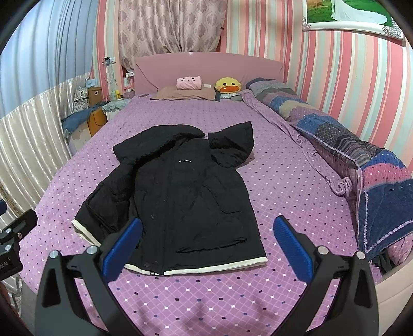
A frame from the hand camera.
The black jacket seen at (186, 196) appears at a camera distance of 457 millimeters.
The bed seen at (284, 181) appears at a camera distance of 583 millimeters.
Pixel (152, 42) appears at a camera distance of 1377 millimeters.
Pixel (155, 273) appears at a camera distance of 298 millimeters.
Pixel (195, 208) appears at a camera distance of 422 millimeters.
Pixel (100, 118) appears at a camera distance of 1600 millimeters.
